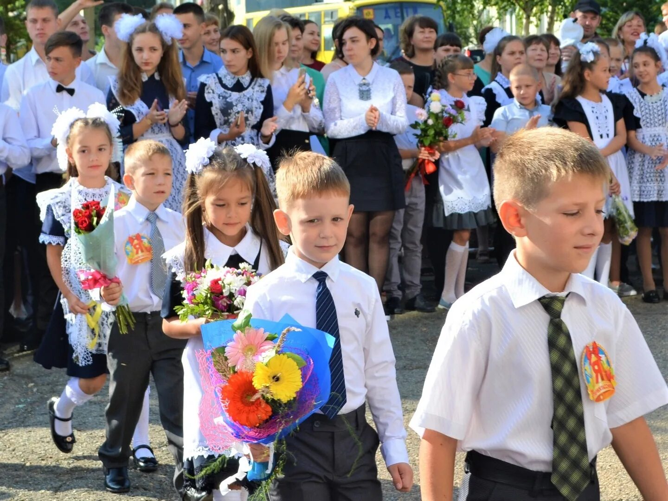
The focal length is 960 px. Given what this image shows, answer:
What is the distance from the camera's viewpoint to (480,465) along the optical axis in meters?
2.63

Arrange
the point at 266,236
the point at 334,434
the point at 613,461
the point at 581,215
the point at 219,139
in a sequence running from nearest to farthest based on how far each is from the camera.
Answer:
the point at 581,215 → the point at 334,434 → the point at 266,236 → the point at 613,461 → the point at 219,139

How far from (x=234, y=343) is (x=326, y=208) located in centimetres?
60

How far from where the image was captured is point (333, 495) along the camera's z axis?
3.13 metres

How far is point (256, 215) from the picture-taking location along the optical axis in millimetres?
3973

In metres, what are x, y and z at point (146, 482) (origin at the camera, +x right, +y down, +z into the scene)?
(-0.93, 1.15, 4.75)

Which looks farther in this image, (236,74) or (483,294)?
(236,74)

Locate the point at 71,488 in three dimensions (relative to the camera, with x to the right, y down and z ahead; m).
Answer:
(-1.29, 1.16, 4.69)

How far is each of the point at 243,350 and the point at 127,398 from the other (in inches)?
74.9

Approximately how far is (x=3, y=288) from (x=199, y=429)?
4.15 m

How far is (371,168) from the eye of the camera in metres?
7.81

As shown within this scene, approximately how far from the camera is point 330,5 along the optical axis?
19391 millimetres

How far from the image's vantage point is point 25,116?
7.28m

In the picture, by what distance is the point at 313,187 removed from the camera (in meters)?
3.21

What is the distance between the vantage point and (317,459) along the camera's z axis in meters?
3.07

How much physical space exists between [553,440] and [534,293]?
1.28ft

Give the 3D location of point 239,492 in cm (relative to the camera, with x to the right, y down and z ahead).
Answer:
(-38, 97, 382)

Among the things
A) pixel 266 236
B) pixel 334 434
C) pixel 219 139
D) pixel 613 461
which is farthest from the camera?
pixel 219 139

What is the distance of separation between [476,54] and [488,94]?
11711 mm

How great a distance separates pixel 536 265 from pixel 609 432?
0.51 meters

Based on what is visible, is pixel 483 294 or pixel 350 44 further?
pixel 350 44

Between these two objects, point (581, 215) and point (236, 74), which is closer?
point (581, 215)

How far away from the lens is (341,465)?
10.1 ft
